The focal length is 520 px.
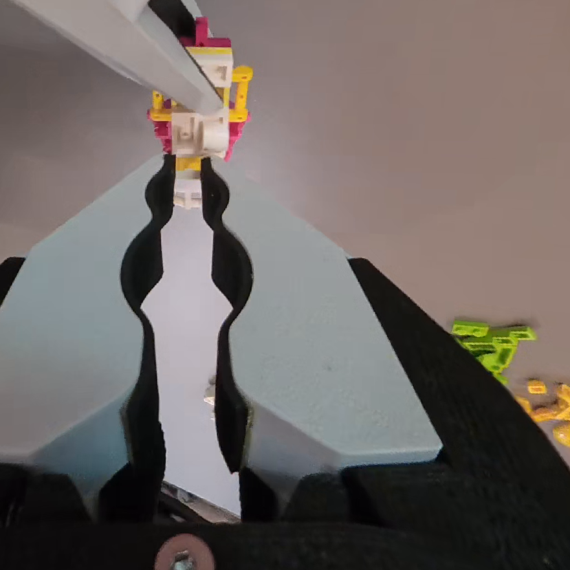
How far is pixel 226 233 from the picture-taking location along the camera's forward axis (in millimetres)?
101

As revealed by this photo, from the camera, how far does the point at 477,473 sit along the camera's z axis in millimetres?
71

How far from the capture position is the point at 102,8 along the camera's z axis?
86mm

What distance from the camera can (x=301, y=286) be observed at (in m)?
0.092

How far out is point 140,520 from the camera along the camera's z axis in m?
0.310

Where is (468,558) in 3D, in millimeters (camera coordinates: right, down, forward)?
(18, 27, 64)

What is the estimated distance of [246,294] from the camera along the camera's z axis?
0.296 feet

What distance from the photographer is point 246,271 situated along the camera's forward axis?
3.72 inches

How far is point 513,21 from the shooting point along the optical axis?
0.551 feet

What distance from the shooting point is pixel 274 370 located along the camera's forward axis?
78 mm
